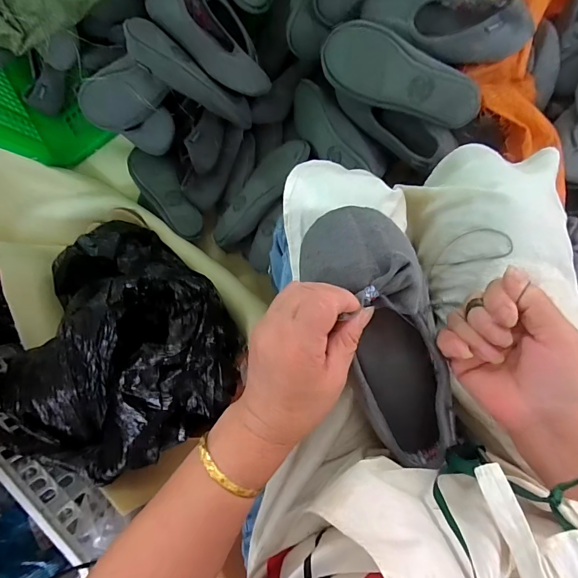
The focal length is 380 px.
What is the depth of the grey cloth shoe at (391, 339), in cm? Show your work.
Edge pixels: (319, 217), (441, 466)
Real span across the line of sight ≈ 22.9 cm
Span in the image = √((441 - 319)² + (466 - 217)²) = 277 px
Depth = focal length · real span / span in the image = 380 · 22.9 / 277 = 31.4 cm
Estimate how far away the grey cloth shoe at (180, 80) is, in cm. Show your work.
Edge pixels: (124, 23), (250, 127)
Real span across the line of sight ≈ 28.7 cm
Span in the image = √((250 - 124)² + (127 - 23)²) = 163 px
Depth = focal length · real span / span in the image = 380 · 28.7 / 163 = 66.9 cm
